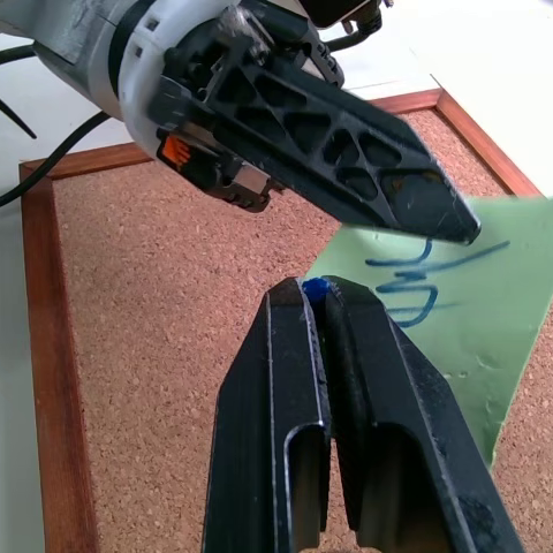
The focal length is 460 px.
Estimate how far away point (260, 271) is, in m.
0.236
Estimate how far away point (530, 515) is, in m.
0.176
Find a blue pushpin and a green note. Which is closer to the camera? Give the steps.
Blue pushpin: at (315, 289), depth ≈ 8.9 cm
Green note: at (466, 289), depth ≈ 11.5 cm
Comparison: 8.9 < 11.5
Closer: blue pushpin
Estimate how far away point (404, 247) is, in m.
0.128
